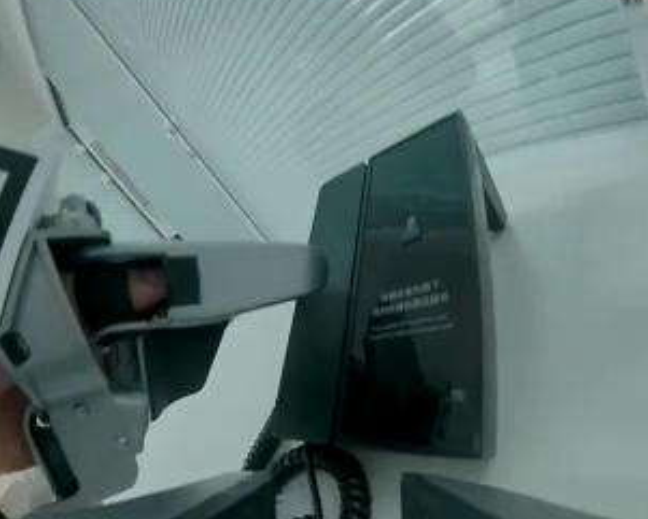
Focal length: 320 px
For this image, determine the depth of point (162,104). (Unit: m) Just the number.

0.930

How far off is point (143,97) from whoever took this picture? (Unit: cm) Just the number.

96.1

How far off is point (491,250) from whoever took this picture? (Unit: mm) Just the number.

229

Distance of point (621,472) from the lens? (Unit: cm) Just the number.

7.6

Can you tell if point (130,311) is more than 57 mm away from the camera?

Yep.

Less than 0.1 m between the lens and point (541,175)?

Nope.

